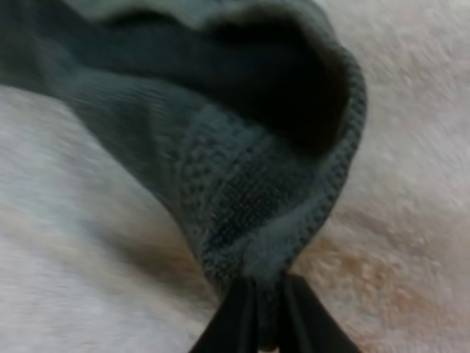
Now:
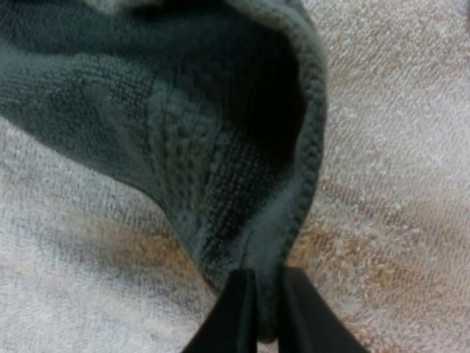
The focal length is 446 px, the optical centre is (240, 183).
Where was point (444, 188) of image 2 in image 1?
[463, 230]
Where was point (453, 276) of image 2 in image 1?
[463, 308]
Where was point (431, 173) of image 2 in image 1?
[453, 215]
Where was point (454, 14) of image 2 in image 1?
out of view
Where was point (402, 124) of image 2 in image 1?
[431, 170]
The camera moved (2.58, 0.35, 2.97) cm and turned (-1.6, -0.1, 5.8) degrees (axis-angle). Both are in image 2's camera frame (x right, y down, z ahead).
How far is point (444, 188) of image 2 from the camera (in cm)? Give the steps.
In image 1: (463, 230)
Lens distortion: small
Corrected for the turn = (463, 230) rotated by (1.6, 0.1, -5.8) degrees = (467, 195)
Disparity in x = 467 - 444 = 23 px
Pixels from centre = 467 - 240 = 227 px
Depth = (focal length * move right - pixels from centre * move ahead) / disparity = (446 * 2.58 - 227 * 2.97) / 23 = (1150.68 - 674.19) / 23 = 476.49 / 23 = 20.7 cm
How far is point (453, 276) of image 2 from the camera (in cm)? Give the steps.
In image 1: (463, 308)
Lens distortion: small
Corrected for the turn = (463, 308) rotated by (1.6, 0.1, -5.8) degrees = (473, 272)
Disparity in x = 473 - 453 = 20 px
Pixels from centre = 473 - 240 = 233 px
Depth = (focal length * move right - pixels from centre * move ahead) / disparity = (446 * 2.58 - 233 * 2.97) / 20 = (1150.68 - 692.01) / 20 = 458.67 / 20 = 22.9 cm
